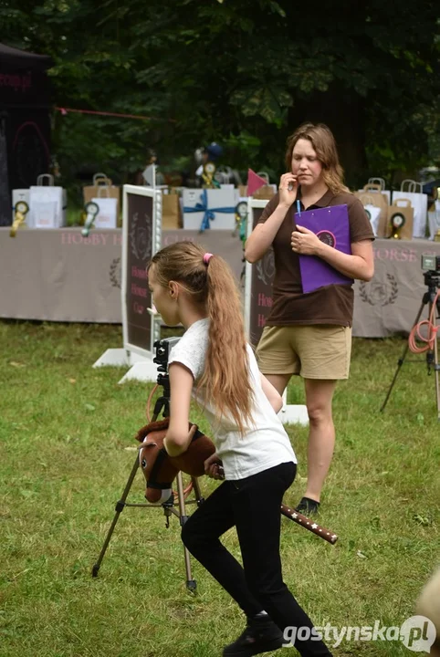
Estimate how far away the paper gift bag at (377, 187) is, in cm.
1010.2
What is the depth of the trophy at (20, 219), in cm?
1058.6
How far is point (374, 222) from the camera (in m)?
9.602
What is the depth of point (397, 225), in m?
9.625
